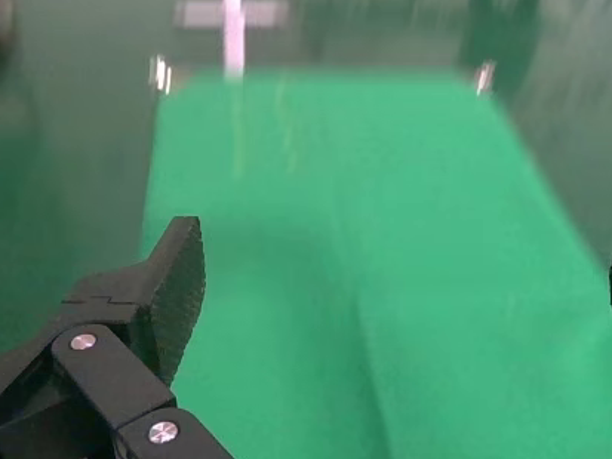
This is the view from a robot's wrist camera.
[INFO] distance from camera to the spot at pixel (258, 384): 62.3 cm.
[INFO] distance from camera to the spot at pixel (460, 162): 82.9 cm.
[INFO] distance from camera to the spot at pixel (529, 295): 67.9 cm.
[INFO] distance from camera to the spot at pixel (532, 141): 88.6 cm.
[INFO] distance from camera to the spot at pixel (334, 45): 107.6 cm.
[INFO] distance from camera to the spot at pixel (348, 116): 89.8 cm.
